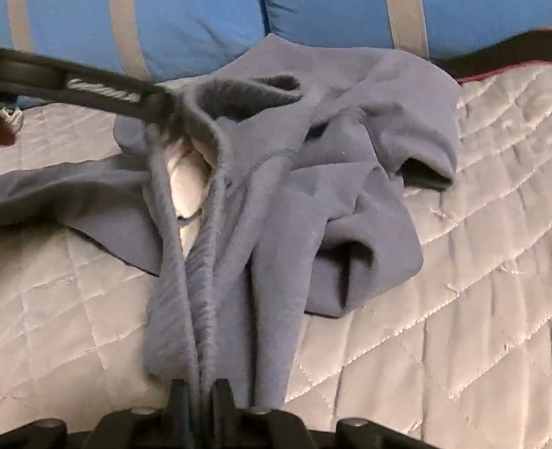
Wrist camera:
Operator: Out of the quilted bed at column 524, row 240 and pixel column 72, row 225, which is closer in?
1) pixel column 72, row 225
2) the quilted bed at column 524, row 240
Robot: 2) the quilted bed at column 524, row 240
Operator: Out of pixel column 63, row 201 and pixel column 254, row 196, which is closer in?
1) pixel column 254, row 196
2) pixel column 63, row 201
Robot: 1) pixel column 254, row 196
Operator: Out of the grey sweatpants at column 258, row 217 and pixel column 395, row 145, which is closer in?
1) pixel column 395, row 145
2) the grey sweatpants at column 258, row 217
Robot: 2) the grey sweatpants at column 258, row 217
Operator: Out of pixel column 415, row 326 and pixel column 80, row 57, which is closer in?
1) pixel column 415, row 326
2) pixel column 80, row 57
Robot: 1) pixel column 415, row 326
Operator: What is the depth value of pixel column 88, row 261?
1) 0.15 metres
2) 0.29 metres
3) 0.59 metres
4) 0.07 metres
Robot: 2) 0.29 metres
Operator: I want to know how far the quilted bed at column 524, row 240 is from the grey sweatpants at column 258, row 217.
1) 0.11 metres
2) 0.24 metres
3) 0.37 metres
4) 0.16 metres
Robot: 4) 0.16 metres
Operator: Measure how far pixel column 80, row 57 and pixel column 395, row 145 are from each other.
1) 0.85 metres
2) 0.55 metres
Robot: 2) 0.55 metres
